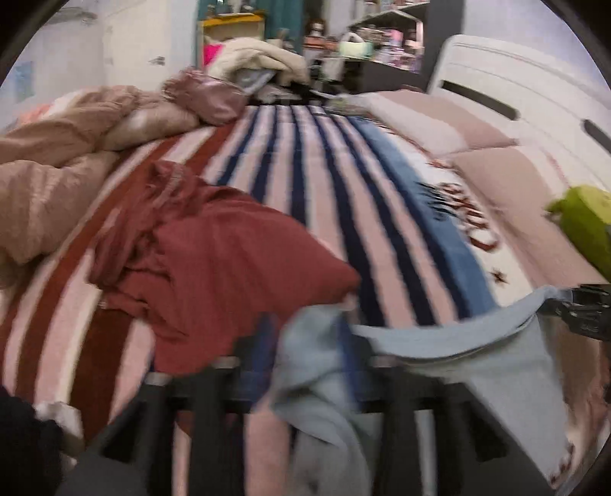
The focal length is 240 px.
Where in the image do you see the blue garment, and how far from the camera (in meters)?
[477, 366], 0.171 meters

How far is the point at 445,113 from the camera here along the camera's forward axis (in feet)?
2.11

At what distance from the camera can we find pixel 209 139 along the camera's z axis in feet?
1.84

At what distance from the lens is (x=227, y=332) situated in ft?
0.49

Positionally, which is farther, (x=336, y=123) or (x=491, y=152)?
(x=336, y=123)

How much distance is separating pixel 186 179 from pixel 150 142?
566 millimetres

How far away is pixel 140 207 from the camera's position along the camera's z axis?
0.655 ft

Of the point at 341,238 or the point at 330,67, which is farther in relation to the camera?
the point at 330,67

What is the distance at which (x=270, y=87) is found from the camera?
125.8 cm

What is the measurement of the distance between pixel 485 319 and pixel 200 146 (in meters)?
0.69

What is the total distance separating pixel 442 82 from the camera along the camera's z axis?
0.81 metres

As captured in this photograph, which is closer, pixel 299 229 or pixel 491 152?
pixel 299 229

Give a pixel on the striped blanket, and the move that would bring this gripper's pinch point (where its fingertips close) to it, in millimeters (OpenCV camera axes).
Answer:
(325, 183), offset (40, -173, 290)

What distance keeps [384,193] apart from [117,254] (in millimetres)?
434

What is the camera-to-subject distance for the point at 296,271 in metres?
0.17

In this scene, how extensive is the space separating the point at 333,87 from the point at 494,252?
1.53 metres

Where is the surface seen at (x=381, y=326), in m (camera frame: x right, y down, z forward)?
(0.081, 0.072, 0.230)

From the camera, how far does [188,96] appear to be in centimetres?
52.3

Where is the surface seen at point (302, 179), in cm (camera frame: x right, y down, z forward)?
(-0.3, -15.0, 42.8)

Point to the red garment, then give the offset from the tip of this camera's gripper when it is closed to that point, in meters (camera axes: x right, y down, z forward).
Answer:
(229, 267), offset (-0.054, -0.028, 0.033)
